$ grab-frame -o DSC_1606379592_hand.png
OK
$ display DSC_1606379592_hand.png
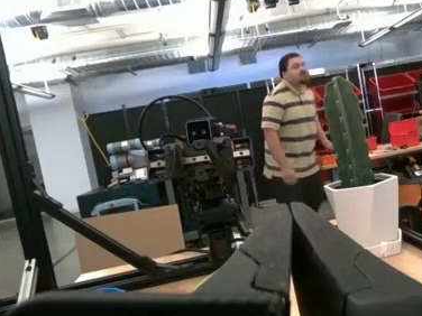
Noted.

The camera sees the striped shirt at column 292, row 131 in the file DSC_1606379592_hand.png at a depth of 254 cm.
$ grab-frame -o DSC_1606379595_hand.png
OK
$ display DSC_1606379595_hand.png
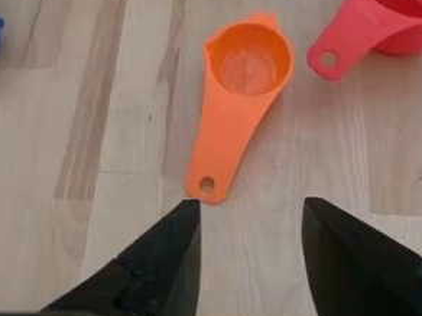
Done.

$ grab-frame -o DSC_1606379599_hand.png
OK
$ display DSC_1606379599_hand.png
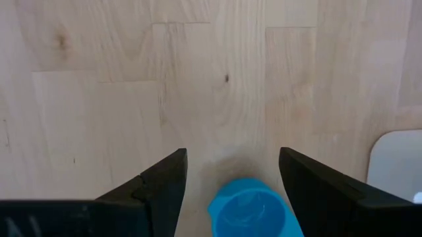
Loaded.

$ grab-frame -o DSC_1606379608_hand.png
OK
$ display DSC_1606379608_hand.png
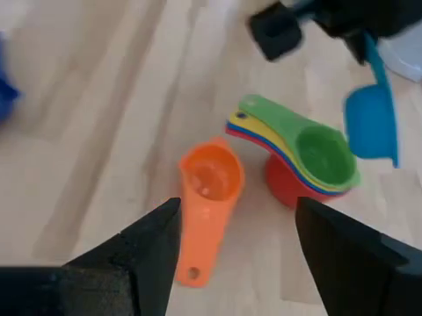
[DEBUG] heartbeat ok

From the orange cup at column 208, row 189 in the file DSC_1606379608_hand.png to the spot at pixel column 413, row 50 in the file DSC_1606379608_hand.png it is 50 cm.
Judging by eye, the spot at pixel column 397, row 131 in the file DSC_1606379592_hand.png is 335 cm from the camera.
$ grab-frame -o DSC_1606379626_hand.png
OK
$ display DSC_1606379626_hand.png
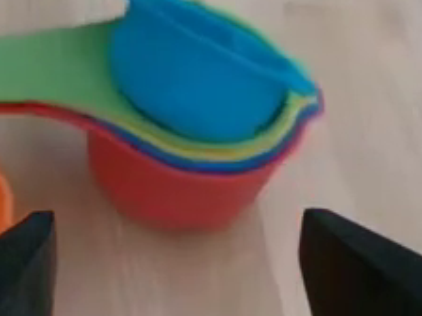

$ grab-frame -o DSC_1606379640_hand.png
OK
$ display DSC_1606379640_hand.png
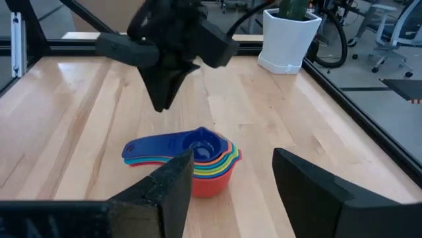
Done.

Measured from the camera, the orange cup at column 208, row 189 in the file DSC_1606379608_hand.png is 28 cm away.
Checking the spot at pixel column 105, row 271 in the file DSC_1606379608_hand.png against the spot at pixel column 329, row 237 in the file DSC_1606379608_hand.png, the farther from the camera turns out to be the spot at pixel column 329, row 237 in the file DSC_1606379608_hand.png.
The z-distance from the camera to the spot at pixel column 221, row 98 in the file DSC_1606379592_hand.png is 374 cm.
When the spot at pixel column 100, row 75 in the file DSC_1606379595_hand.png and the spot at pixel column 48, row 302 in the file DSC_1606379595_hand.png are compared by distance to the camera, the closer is the spot at pixel column 48, row 302 in the file DSC_1606379595_hand.png.
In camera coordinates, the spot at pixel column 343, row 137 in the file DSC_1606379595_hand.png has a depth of 33 cm.
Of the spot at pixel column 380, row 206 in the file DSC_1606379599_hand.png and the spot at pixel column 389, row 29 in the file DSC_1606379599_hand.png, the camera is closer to the spot at pixel column 380, row 206 in the file DSC_1606379599_hand.png.
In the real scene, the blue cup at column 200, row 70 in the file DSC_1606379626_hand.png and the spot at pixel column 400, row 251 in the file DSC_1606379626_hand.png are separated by 12 cm, point to point.
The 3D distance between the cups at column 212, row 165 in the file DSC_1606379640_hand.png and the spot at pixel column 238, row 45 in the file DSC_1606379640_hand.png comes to 14 cm.
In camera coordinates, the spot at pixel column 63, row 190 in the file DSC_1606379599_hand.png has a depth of 18 cm.
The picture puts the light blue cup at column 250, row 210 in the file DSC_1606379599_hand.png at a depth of 21 cm.
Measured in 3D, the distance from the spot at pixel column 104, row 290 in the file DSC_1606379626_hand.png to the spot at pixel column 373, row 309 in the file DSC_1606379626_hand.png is 16 cm.
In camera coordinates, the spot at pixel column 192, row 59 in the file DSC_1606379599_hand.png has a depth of 17 cm.
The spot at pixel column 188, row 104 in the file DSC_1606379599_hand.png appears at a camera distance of 18 cm.
